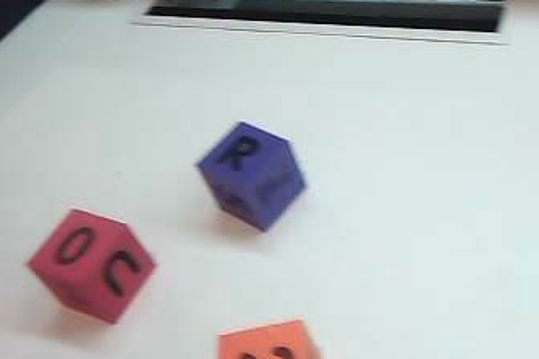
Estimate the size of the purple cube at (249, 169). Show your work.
Physical span ≈ 6.7 cm
Edge pixels: (220, 141), (286, 206)
Span in the image = √((286 - 220)² + (206 - 141)²) = 93 px
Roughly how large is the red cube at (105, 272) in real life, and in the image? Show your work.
Physical span ≈ 6.9 cm
Edge pixels: (55, 231), (134, 296)
Span in the image = √((134 - 55)² + (296 - 231)²) = 102 px
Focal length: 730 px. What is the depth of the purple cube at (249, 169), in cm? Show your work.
Depth = focal length × physical span / span in the image = 730 × 6.7 / 93 = 52.6 cm
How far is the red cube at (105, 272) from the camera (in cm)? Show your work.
Depth = focal length × physical span / span in the image = 730 × 6.9 / 102 = 49.4 cm
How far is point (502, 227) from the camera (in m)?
0.500
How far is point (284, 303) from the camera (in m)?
0.491
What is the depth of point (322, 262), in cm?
50.7
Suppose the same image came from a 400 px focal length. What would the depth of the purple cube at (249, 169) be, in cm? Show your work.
Depth = focal length × physical span / span in the image = 400 × 6.7 / 93 = 28.8 cm
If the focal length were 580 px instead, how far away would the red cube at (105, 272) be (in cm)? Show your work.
Depth = focal length × physical span / span in the image = 580 × 6.9 / 102 = 39.2 cm
